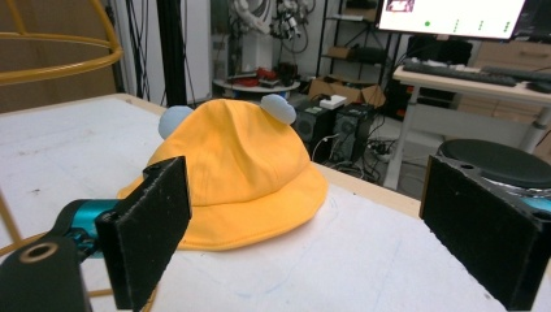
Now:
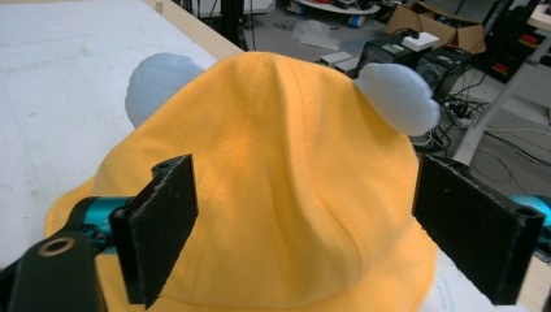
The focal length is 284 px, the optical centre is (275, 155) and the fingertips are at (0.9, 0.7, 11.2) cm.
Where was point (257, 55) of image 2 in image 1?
[216, 100]
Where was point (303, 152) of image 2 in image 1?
[243, 134]
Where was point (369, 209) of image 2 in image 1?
[279, 157]
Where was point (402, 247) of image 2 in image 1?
[303, 178]
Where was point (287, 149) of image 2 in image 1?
[236, 134]
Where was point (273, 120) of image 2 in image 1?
[228, 125]
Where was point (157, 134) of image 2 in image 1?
[178, 138]
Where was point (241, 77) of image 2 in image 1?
[211, 110]
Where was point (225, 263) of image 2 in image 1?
[218, 184]
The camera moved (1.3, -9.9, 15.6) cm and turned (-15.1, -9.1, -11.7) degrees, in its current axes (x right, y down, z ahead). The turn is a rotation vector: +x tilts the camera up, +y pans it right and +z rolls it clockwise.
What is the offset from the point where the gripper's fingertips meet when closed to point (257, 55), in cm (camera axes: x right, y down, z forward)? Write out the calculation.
Same point in image 1: (216, 100)
Lens distortion: small
Without the rotation = (216, 100) rotated by (15.1, 9.1, 11.7) degrees = (280, 11)
Parallax in y = 11 - 55 = -44 px
Pixels from centre = 11 - 155 = -144 px
Depth = (focal length · move down - pixels from centre · move ahead) / parallax = (284 · (-9.9) - (-144) · 15.6) / (-44) = (-2811.6 - (-2246.4)) / (-44) = -565.2 / (-44) = 12.8 cm
Right of the camera = (x - centre x) · depth / focal length = (257 - 275) · 12.8 / 284 = -0.8 cm
Down from the camera = (y - centre y) · depth / focal length = (55 - 155) · 12.8 / 284 = -4.5 cm
From the fingertips = (right, down, depth) - fingertips = (-0.8, -4.5, 12.8) - (0.9, 0.7, 11.2) = (-1.7, -5.2, 1.6) cm
Would the fingertips close on that exact spot? no
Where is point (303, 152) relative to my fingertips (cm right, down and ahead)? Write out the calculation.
Same point in image 1: (243, 134)
Lens distortion: small
Without the rotation = (243, 134) rotated by (15.1, 9.1, 11.7) degrees = (301, 54)
Parallax in y = 54 - 152 = -98 px
Pixels from centre = 54 - 155 = -101 px
Depth = (focal length · move down - pixels from centre · move ahead) / parallax = (284 · (-9.9) - (-101) · 15.6) / (-98) = (-2811.6 - (-1575.6)) / (-98) = -1236 / (-98) = 12.6 cm
Right of the camera = (x - centre x) · depth / focal length = (303 - 275) · 12.6 / 284 = 1.2 cm
Down from the camera = (y - centre y) · depth / focal length = (152 - 155) · 12.6 / 284 = -0.1 cm
From the fingertips = (right, down, depth) - fingertips = (1.2, -0.1, 12.6) - (0.9, 0.7, 11.2) = (0.3, -0.8, 1.4) cm
Would the fingertips close on that exact spot? no
